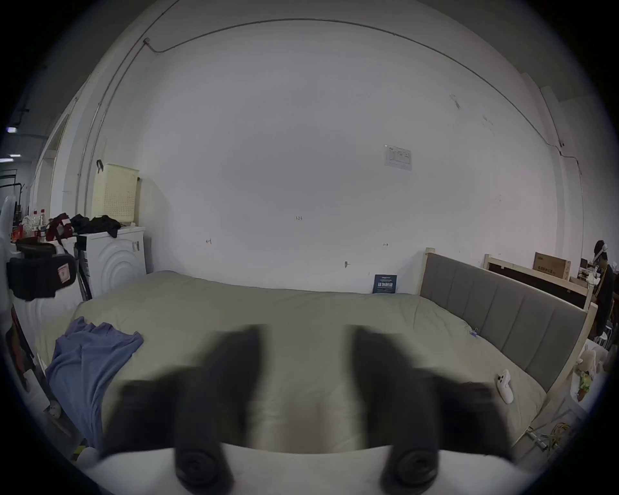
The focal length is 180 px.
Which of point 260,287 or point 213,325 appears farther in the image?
point 260,287

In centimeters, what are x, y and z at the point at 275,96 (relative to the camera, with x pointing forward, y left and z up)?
(103.1, 25.2, 111.6)

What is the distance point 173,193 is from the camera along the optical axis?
1.120m

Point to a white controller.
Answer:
(504, 384)

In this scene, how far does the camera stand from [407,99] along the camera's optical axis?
101.6 centimetres

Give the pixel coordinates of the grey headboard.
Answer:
(502, 302)

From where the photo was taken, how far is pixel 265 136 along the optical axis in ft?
3.546

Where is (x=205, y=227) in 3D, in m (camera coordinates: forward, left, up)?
(1.157, 0.738, 0.147)

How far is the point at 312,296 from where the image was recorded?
105.9 cm

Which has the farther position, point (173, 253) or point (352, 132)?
point (173, 253)

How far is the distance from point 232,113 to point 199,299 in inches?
50.61

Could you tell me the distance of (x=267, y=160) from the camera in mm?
1105

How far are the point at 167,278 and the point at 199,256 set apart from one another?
11.49 inches

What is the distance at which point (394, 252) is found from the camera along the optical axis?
119.3 cm

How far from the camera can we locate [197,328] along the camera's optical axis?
59.0cm

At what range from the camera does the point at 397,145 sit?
3.572 feet

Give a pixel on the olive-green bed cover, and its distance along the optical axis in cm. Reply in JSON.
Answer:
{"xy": [302, 312], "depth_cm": 84.9}

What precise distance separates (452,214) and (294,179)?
1.232 metres

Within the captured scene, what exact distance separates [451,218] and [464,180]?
1.227 feet

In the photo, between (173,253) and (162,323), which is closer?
(162,323)
